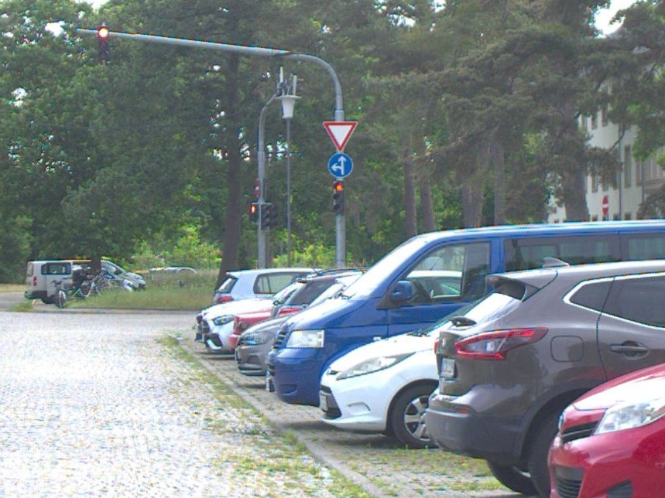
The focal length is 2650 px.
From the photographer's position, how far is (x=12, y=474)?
18.8m

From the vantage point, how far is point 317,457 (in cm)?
2218

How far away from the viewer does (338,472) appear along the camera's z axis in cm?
2061

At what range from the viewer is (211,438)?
24094mm

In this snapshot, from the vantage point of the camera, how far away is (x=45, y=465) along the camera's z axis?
1976cm

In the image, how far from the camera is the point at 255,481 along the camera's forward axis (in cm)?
1896

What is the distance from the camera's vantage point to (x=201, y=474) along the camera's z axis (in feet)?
63.9

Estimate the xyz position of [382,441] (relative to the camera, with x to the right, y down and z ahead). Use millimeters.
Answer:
(452, 1721, 23946)

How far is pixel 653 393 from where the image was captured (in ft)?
47.7

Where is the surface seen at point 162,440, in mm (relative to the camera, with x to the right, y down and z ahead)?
(-1488, 1664, 23136)

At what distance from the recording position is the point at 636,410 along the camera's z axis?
14.5 meters
